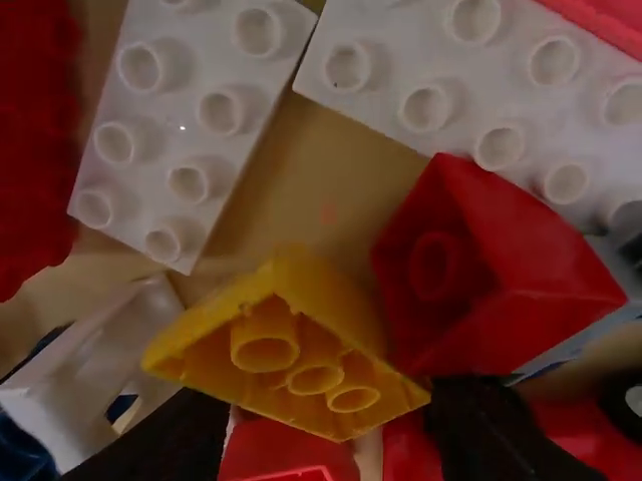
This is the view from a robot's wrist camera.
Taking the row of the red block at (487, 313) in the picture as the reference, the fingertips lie below it.
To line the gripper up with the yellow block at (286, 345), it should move 0.9cm to the left and 2.3cm up.
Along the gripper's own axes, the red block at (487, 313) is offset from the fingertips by 2.5cm to the right, 3.4cm up and 1.7cm back.
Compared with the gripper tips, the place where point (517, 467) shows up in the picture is lower.
